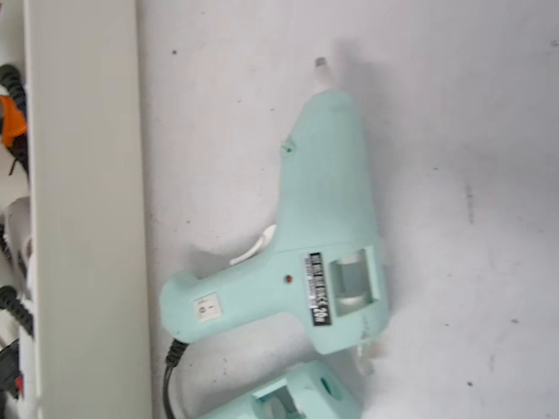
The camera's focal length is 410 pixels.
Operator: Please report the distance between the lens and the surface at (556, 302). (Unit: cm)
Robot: 15.0 centimeters.
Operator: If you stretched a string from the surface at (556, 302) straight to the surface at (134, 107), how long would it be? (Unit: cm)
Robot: 20.8 centimeters.
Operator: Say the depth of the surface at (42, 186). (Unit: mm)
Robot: 166 millimeters.
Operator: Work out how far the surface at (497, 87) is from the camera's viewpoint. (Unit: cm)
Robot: 15.9 centimeters.
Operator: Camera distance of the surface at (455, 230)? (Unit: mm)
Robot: 165 millimeters.
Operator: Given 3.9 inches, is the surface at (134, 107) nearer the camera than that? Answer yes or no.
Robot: No.
